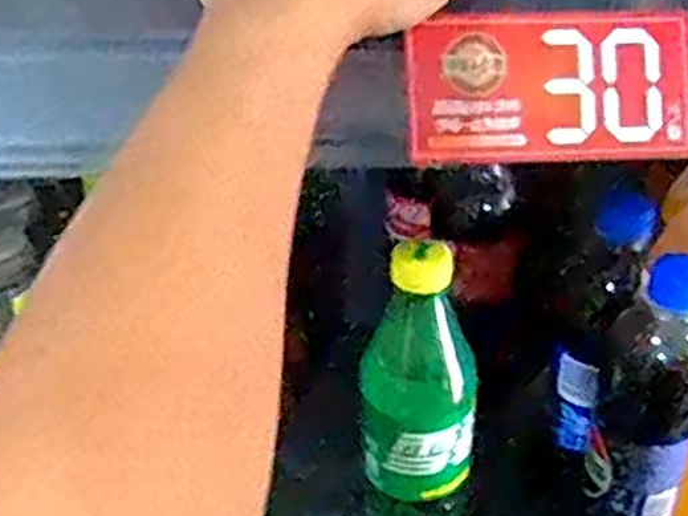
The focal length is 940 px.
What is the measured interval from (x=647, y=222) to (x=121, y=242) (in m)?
0.379

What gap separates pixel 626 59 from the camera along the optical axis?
0.336 metres

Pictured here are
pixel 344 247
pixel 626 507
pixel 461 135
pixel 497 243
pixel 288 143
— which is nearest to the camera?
pixel 288 143

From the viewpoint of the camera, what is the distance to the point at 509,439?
626 millimetres

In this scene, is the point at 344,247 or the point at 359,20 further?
the point at 344,247

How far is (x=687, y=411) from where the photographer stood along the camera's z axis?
50.3cm

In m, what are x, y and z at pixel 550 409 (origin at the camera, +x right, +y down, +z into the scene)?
(0.133, 0.097, 0.593)

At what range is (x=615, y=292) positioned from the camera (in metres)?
0.538

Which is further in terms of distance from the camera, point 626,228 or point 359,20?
point 626,228

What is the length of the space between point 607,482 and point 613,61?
282 mm

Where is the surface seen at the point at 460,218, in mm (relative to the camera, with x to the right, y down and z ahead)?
(78, -26, 626)

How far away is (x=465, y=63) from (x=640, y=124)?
67mm

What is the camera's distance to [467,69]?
33.3 centimetres

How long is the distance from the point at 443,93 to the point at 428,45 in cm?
1.7

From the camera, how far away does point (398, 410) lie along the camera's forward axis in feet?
1.638

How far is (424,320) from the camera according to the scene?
477 mm

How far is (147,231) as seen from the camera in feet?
0.752

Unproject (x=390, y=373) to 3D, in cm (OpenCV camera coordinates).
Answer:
(2.5, 6.1, 49.5)

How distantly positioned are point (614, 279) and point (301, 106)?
32.4 centimetres

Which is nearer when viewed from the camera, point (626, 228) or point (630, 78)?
point (630, 78)

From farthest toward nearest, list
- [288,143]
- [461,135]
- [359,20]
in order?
1. [461,135]
2. [359,20]
3. [288,143]

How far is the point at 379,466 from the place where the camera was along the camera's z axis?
515 mm

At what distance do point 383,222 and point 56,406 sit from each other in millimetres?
496
